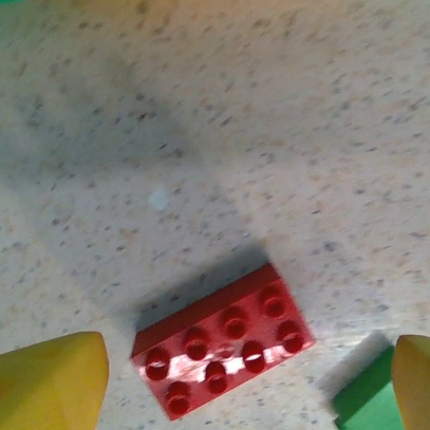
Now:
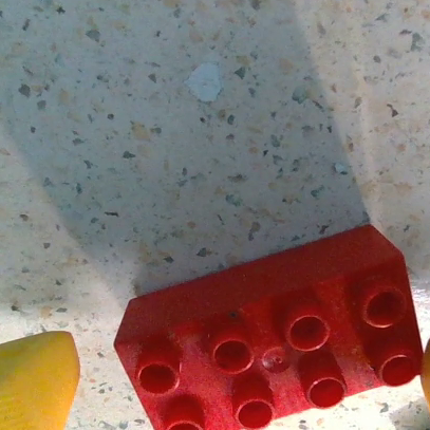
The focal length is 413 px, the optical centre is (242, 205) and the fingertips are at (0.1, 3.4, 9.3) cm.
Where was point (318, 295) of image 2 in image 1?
[242, 308]
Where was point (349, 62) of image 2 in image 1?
[236, 175]
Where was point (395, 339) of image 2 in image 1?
[289, 326]
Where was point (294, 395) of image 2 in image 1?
[239, 370]
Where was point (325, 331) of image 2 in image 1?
[248, 328]
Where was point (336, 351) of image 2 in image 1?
[257, 339]
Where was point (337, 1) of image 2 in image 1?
[223, 146]
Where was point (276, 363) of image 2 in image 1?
[225, 353]
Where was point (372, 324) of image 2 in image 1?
[271, 319]
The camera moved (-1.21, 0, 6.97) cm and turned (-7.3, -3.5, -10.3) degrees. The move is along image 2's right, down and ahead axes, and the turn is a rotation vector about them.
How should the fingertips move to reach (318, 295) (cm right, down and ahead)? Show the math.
Same point in image 1: (242, 308)
Lens distortion: small
Corrected for the turn = (242, 308) rotated by (7.3, 3.5, 10.3) degrees = (253, 254)
Shift in x = 253 - 318 = -65 px
Pixels from centre = 253 - 242 = 11 px
Depth = (focal length * move right - pixels from centre * move ahead) / shift = (413 * (-1.21) - 11 * 6.97) / (-65) = (-499.73 - 76.67) / (-65) = -576.4 / (-65) = 8.9 cm
Right of the camera = (x - centre x) * depth / focal length = (318 - 242) * 8.9 / 413 = 1.6 cm
Down from the camera = (y - centre y) * depth / focal length = (295 - 205) * 8.9 / 413 = 1.9 cm
Offset = (right, down, depth) - fingertips = (1.6, 1.9, 8.9) - (0.1, 3.4, 9.3) = (1.5, -1.5, -0.4) cm
Would the fingertips close on that exact spot? maybe
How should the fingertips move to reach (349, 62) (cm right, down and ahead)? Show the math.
Same point in image 1: (236, 175)
Lens distortion: small
Corrected for the turn = (236, 175) rotated by (7.3, 3.5, 10.3) degrees = (272, 123)
Shift in x = 272 - 349 = -77 px
Pixels from centre = 272 - 242 = 30 px
Depth = (focal length * move right - pixels from centre * move ahead) / shift = (413 * (-1.21) - 30 * 6.97) / (-77) = (-499.73 - 209.1) / (-77) = -708.83 / (-77) = 9.2 cm
Right of the camera = (x - centre x) * depth / focal length = (349 - 242) * 9.2 / 413 = 2.4 cm
Down from the camera = (y - centre y) * depth / focal length = (62 - 205) * 9.2 / 413 = -3.2 cm
Offset = (right, down, depth) - fingertips = (2.4, -3.2, 9.2) - (0.1, 3.4, 9.3) = (2.3, -6.6, -0.1) cm
Would the fingertips close on that exact spot? no
